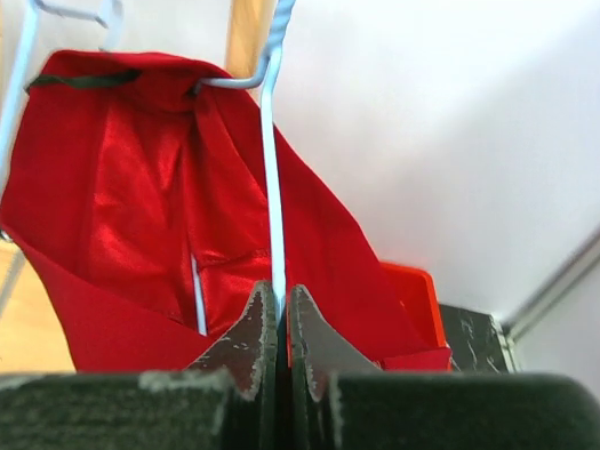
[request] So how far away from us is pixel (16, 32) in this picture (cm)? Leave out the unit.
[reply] 51.0
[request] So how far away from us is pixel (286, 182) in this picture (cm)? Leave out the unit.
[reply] 24.2
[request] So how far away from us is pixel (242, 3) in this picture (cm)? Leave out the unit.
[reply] 22.5
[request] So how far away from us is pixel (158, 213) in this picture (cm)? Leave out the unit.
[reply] 24.5
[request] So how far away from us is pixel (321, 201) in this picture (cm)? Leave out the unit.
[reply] 24.1
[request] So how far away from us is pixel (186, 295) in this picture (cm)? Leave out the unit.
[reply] 22.6
